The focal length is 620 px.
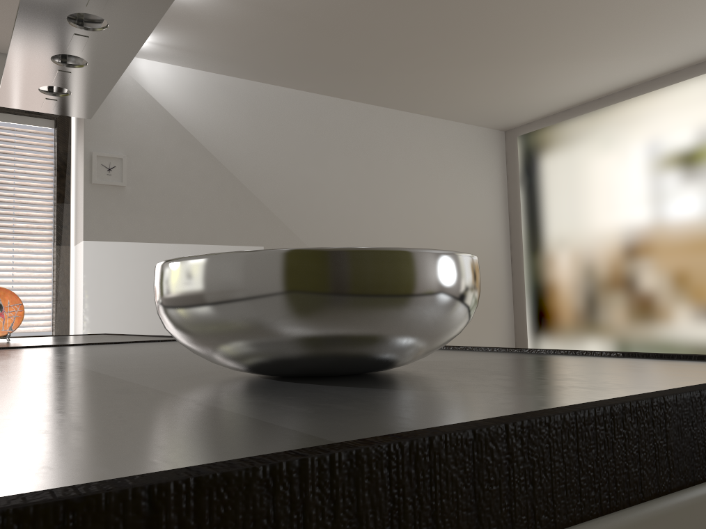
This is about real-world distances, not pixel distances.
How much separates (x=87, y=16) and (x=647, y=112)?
12.4 feet

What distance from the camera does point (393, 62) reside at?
12.6 feet

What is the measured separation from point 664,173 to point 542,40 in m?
1.33

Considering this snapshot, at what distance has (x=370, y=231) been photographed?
4.51 m

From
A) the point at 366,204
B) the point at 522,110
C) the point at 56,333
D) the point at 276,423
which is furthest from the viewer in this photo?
the point at 522,110

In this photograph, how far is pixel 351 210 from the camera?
444 cm

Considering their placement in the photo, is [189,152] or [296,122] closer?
[189,152]

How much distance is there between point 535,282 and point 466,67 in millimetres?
1947

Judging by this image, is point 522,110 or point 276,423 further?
point 522,110

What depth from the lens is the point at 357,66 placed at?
12.8ft

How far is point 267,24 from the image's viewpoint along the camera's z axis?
3303 millimetres

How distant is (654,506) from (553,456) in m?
0.09

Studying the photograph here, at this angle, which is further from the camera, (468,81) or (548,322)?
(548,322)

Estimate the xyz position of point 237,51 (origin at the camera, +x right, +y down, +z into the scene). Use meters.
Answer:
(-0.68, -1.25, 3.63)

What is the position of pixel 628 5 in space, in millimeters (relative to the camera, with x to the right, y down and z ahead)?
(1432, -1348, 3212)

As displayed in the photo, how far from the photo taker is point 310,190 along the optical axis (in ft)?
14.0

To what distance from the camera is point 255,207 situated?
158 inches

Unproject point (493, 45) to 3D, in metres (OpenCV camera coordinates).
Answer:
(0.83, -1.29, 3.65)

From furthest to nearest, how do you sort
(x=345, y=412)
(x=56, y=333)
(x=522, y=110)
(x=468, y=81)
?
1. (x=522, y=110)
2. (x=468, y=81)
3. (x=56, y=333)
4. (x=345, y=412)

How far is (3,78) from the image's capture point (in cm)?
201

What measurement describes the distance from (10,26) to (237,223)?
1590mm

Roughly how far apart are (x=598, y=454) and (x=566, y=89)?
4540 mm

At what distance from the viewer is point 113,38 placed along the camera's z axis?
1.75m
